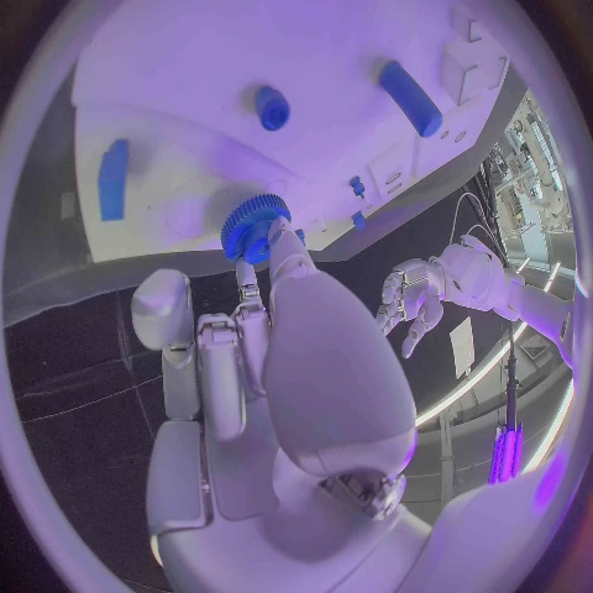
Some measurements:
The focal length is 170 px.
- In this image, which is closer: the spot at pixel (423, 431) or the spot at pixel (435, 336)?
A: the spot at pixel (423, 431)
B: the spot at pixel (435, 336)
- B
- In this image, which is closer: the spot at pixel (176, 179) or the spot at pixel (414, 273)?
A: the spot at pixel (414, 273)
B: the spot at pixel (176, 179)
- B
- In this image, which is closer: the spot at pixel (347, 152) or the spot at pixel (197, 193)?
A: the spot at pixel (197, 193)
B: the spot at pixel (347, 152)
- A
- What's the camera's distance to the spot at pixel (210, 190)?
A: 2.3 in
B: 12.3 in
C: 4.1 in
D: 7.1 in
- C
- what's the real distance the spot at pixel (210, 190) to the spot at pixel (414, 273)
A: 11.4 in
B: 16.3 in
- A
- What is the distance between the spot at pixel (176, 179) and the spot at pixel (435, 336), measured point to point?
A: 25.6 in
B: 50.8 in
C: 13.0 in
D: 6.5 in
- B
